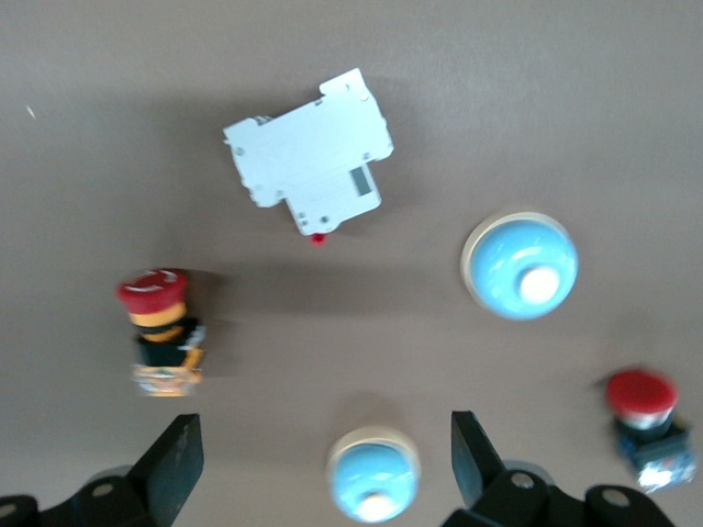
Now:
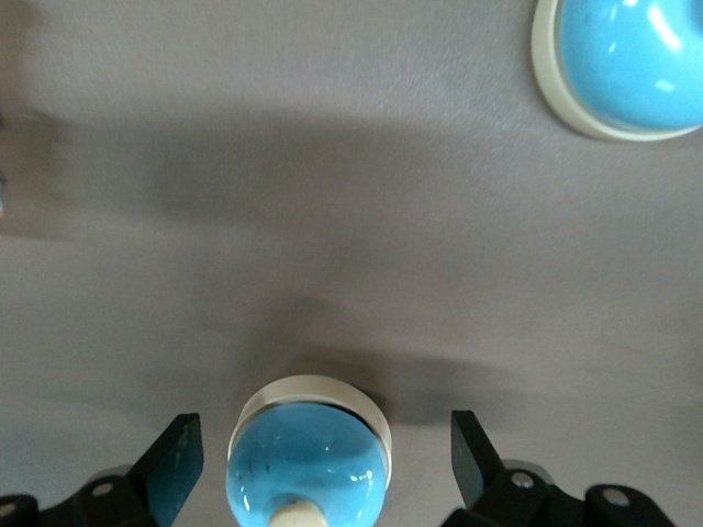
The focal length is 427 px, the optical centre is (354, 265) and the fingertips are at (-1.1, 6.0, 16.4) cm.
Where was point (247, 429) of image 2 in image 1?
[339, 462]
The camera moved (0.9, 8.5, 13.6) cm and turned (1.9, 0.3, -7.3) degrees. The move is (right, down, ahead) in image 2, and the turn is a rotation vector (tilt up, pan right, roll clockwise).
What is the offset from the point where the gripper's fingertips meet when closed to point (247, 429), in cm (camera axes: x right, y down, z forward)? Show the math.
In image 1: (339, 462)
Lens distortion: small
Corrected for the turn = (339, 462) rotated by (-1.9, -0.3, 7.3) degrees = (310, 476)
Parallax in x = 310 − 247 = 63 px
Pixels from centre = 310 − 354 = -44 px
Depth = (focal length × move right − pixels from centre × move ahead) ÷ parallax = (427 × 0.9 − (-44) × 13.6) ÷ 63 = (384.3 − (-598.4)) ÷ 63 = 982.7 ÷ 63 = 15.6 cm
Right of the camera = (x − centre x) × depth ÷ focal length = (247 − 354) × 15.6 ÷ 427 = -3.9 cm
Down from the camera = (y − centre y) × depth ÷ focal length = (429 − 265) × 15.6 ÷ 427 = 6.0 cm
Offset = (right, down, depth) − fingertips = (-3.9, 6.0, 15.6) − (-1.1, 6.0, 16.4) = (-2.8, 0.0, -0.8) cm
Between the fingers? maybe
